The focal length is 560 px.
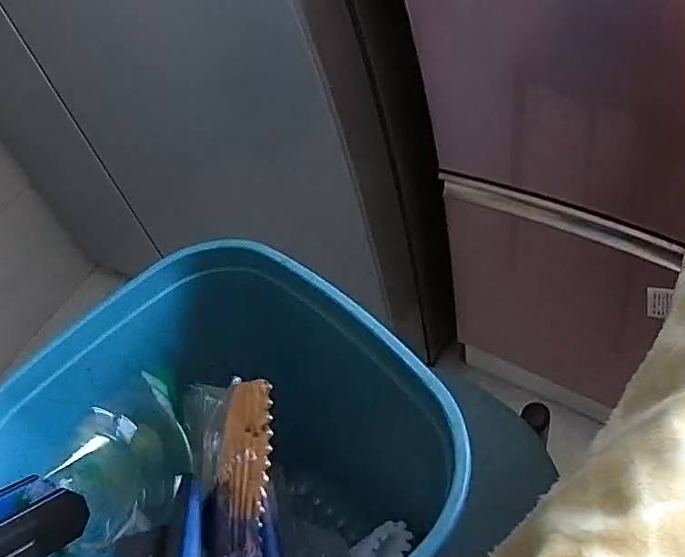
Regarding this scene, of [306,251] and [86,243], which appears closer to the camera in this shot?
[306,251]

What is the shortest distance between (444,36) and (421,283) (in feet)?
1.153

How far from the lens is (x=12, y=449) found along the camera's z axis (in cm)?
22.9

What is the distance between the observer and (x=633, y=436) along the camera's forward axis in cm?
11.3

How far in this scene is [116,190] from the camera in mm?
915

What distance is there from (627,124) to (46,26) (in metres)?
0.710

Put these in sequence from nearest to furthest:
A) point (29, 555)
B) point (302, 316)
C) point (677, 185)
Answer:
point (29, 555), point (302, 316), point (677, 185)

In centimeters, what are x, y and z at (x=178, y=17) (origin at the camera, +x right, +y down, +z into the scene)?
(-15.4, -27.6, 51.9)

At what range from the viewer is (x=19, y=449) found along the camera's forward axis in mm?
233

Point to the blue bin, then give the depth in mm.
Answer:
(437, 442), 187 mm

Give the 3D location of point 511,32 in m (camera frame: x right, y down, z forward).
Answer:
(0.159, -0.220, 0.453)

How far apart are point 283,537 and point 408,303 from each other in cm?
67.7

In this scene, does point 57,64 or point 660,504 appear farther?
point 57,64

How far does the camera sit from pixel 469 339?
0.812m

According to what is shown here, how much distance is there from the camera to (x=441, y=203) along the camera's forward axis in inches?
28.48

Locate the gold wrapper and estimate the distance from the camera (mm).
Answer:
(242, 524), 98 mm

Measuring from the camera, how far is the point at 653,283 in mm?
528

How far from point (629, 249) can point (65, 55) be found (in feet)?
2.439

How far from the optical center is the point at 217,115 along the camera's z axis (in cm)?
61.8
